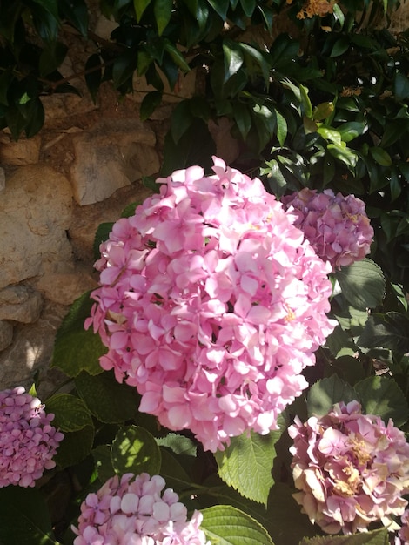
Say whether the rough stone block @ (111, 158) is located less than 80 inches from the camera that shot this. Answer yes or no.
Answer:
Yes
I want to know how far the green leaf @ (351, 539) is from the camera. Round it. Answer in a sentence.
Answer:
The estimated depth of the green leaf @ (351, 539) from the camera is 27 inches.
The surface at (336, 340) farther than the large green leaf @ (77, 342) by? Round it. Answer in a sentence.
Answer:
The distance from the camera to the surface at (336, 340) exceeds that to the large green leaf @ (77, 342) by 7 inches.
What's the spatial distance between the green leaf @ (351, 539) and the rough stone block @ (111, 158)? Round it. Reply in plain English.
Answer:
Straight-line distance, the green leaf @ (351, 539) to the rough stone block @ (111, 158): 21 inches.
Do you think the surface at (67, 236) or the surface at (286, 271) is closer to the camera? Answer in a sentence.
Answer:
Looking at the surface at (67, 236) and the surface at (286, 271), the camera sits closer to the surface at (286, 271).
